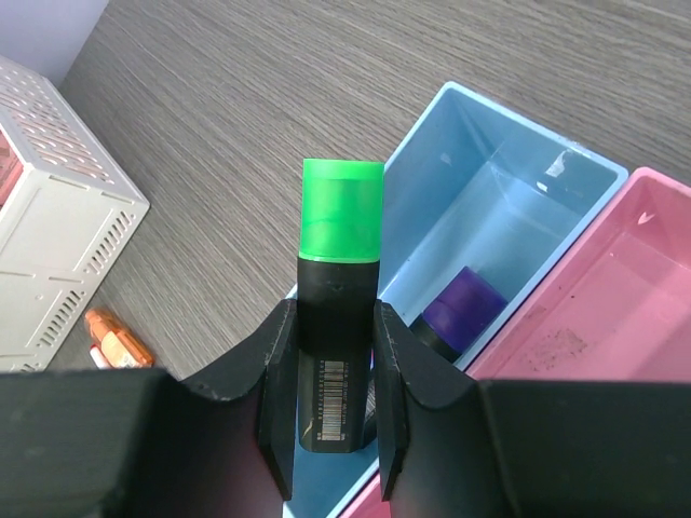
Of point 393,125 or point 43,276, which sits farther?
point 43,276

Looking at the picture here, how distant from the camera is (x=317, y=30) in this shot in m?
0.290

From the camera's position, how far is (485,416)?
1.33 inches

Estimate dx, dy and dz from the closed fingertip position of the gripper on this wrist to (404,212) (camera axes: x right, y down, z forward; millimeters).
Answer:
(29, -40, 48)

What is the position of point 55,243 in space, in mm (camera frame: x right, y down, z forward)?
(-212, -11, 304)

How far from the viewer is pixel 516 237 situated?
20.7 centimetres

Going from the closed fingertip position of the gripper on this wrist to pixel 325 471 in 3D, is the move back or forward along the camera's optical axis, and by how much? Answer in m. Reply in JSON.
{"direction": "forward", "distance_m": 0.031}

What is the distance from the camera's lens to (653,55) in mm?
195

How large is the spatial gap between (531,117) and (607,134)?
36 millimetres

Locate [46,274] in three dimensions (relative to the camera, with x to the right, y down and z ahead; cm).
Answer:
(-22.6, 1.2, 31.5)

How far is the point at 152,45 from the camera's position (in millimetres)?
376

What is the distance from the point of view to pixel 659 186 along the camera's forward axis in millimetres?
127

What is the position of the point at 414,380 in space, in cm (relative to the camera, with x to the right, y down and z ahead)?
(1.2, 2.3, 7.9)

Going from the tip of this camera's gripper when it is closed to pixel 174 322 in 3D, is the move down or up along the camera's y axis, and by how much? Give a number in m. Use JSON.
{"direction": "down", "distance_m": 0.028}

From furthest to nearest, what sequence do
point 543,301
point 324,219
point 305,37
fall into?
1. point 305,37
2. point 543,301
3. point 324,219

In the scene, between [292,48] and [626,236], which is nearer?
[626,236]

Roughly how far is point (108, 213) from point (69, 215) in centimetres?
2.6

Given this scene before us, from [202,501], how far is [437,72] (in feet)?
0.818

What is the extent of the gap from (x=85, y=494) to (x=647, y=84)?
24.8cm

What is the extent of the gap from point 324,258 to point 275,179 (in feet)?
0.554

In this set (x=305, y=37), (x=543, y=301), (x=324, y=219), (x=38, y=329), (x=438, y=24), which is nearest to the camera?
(x=324, y=219)

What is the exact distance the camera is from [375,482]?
0.150 metres

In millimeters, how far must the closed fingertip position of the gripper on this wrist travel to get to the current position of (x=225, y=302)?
161

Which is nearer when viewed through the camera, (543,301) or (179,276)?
(543,301)

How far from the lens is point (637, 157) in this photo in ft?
0.626

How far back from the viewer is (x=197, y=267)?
306 millimetres

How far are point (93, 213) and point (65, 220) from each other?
19mm
